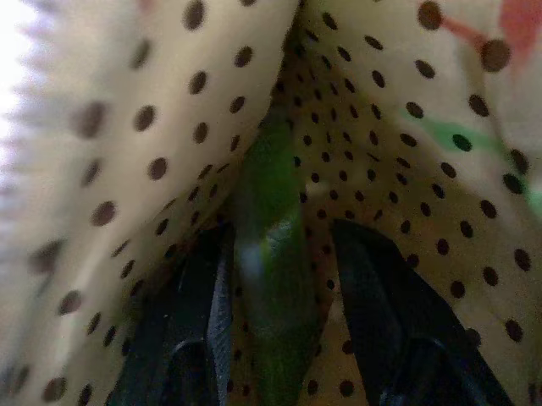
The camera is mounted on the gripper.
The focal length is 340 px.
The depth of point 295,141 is 0.117 metres.
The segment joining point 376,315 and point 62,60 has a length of 0.071 metres.
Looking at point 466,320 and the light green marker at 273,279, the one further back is the light green marker at 273,279.
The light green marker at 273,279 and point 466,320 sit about 0.056 metres from each other.
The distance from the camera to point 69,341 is 0.061 metres.
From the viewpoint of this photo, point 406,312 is 0.063 metres away.
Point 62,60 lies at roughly 0.042 metres from the camera.
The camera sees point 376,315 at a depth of 0.070 metres.
